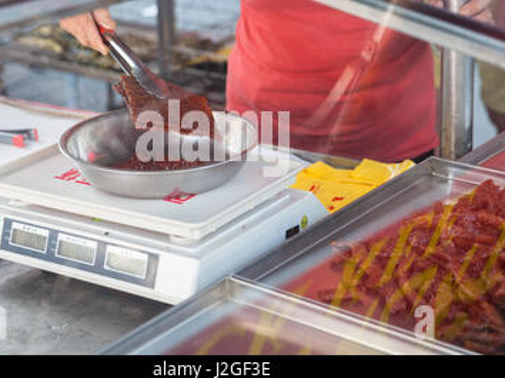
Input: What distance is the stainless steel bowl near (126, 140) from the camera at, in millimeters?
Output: 1513 mm
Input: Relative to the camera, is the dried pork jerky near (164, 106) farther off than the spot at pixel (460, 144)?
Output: no
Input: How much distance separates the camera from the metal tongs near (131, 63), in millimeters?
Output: 1495 mm
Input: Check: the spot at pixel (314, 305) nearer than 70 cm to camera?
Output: no
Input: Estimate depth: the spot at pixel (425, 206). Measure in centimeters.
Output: 153 cm
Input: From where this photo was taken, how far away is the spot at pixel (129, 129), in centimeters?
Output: 152 cm
